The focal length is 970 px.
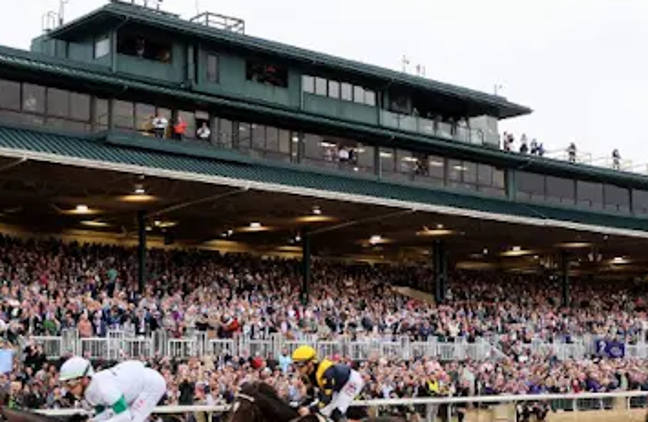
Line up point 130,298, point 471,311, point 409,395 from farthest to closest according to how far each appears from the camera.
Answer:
point 471,311 → point 130,298 → point 409,395

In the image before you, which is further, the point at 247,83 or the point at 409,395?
the point at 247,83

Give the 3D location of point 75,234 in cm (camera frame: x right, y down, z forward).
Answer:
(-785, 81, 3152)

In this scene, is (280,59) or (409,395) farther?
(280,59)

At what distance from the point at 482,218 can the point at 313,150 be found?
7.63 meters

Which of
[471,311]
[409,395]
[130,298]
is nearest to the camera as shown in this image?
[409,395]

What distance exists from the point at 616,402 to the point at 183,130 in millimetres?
15083

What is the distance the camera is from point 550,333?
29.3 m

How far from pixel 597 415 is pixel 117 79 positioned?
16.5m

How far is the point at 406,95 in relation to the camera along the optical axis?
1494 inches

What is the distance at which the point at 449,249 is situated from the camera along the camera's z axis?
3526 centimetres

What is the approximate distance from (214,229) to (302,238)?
107 inches

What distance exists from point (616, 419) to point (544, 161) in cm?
1895

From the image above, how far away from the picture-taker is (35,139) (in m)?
24.7

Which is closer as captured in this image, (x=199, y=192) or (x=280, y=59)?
(x=199, y=192)

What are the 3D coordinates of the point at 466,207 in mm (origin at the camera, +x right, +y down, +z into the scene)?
(4603, -99, 31214)

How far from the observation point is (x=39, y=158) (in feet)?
68.7

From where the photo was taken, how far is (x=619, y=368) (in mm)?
25237

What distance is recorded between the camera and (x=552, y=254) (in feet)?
121

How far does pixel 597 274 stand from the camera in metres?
43.5

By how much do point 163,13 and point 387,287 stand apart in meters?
11.4

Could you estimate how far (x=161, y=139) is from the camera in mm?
29269

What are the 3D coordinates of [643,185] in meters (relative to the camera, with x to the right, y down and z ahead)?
(14.22, -1.13, 42.73)
